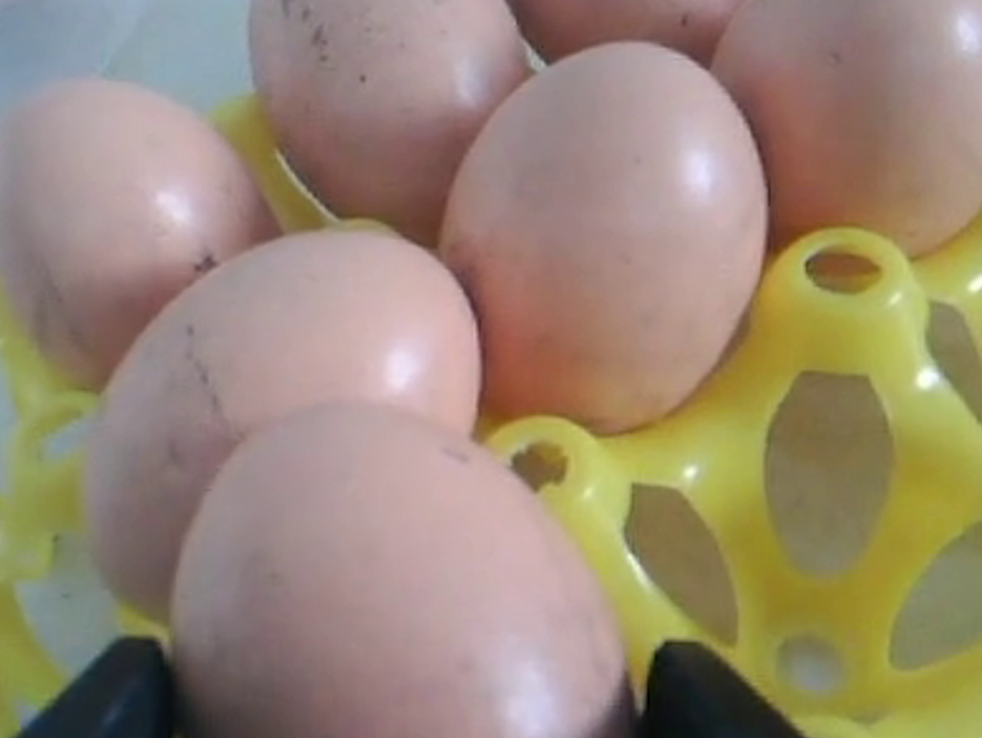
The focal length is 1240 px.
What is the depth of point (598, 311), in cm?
15.4
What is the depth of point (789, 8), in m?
0.169
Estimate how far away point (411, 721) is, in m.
0.099
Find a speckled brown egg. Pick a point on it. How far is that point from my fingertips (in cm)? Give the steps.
Where the fingertips would meet: at (412, 722), depth ≈ 12.0 cm
Speckled brown egg: at (326, 316), depth ≈ 14.0 cm
Forward = object depth - fingertip depth = 14.0 - 12.0 = 2.0 cm
Right of the fingertips ≈ -1.0 cm
Down from the fingertips ≈ -4.1 cm
Straight-line distance = sqrt(forward^2 + right^2 + down^2) = sqrt(2.0^2 + (-1.0)^2 + (-4.1)^2) = 4.7 cm
